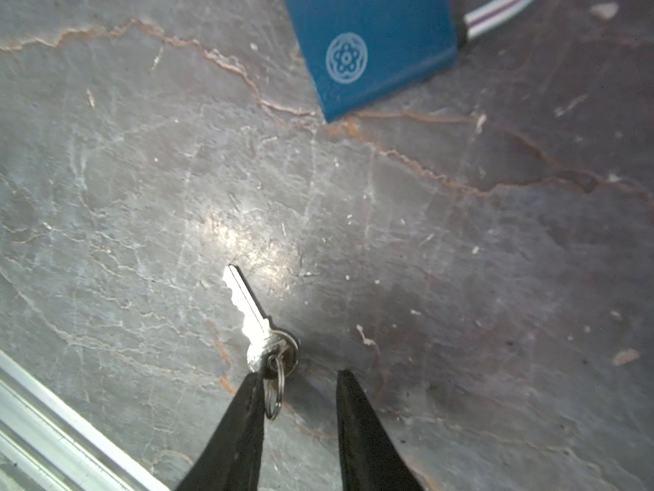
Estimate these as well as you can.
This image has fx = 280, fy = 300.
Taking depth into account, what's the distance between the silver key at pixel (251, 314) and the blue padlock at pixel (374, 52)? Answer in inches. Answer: 3.4 in
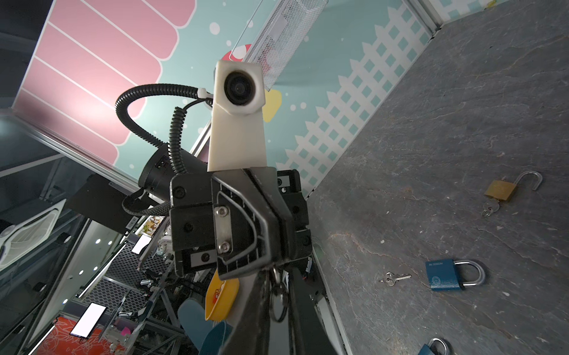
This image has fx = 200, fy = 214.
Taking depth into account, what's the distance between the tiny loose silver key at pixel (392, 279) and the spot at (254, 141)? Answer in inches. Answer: 13.2 in
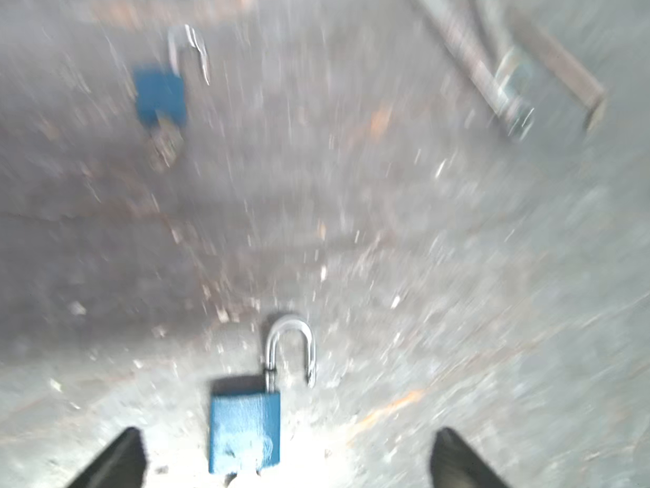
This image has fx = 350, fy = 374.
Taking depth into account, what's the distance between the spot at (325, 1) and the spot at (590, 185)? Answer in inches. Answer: 10.3 in
